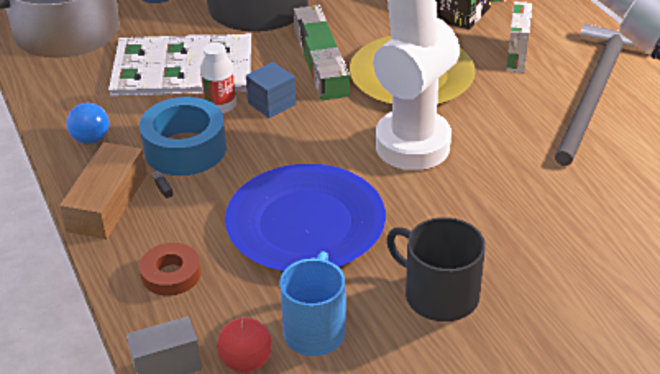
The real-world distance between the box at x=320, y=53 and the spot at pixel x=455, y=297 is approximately 0.5 m.
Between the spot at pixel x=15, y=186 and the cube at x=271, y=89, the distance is 1.4 m.
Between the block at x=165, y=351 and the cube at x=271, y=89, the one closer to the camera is the block.
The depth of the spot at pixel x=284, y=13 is 1.7 m.
